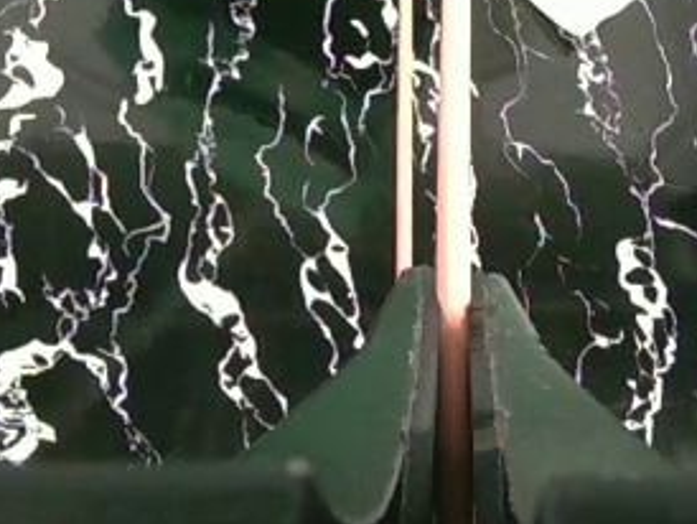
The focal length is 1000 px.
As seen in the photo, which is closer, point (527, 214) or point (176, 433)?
point (176, 433)

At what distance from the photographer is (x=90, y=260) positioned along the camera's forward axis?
1.505ft

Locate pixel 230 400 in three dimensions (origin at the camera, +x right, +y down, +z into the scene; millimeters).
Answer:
(-50, 59, 449)

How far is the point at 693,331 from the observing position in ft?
1.651

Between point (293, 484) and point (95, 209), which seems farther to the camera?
point (95, 209)

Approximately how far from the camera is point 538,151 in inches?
20.57

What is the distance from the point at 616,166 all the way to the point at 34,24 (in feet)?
1.006

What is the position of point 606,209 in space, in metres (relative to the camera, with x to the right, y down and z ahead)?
(0.138, -0.028, 0.519)

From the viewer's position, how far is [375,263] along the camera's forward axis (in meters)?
0.483

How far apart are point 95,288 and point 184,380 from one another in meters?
0.057

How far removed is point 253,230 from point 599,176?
18.8 cm

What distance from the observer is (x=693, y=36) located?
1.877ft

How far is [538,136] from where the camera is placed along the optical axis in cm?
52.6

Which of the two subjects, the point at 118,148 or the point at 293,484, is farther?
the point at 118,148

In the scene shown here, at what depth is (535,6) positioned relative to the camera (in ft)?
1.822

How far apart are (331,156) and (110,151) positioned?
0.105 meters

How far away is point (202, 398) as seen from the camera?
1.468ft

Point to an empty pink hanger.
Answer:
(451, 169)
